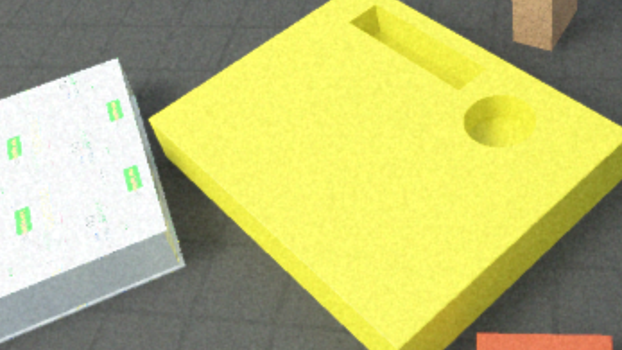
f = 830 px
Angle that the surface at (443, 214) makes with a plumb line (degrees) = 90
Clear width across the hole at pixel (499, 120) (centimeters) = 3
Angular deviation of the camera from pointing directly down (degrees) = 42
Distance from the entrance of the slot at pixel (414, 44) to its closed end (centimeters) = 2
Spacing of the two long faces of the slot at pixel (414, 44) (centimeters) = 2
